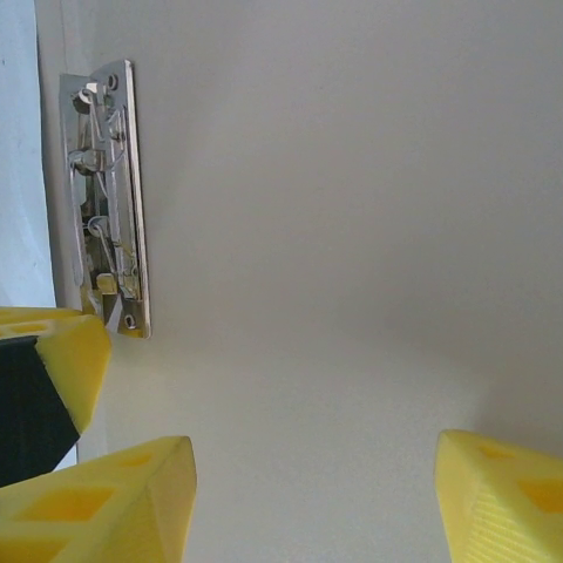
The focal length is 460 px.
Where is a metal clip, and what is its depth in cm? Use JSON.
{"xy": [99, 110], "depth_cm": 17.2}
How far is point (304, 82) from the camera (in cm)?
11.4
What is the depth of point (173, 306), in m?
0.160
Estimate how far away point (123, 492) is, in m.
0.068
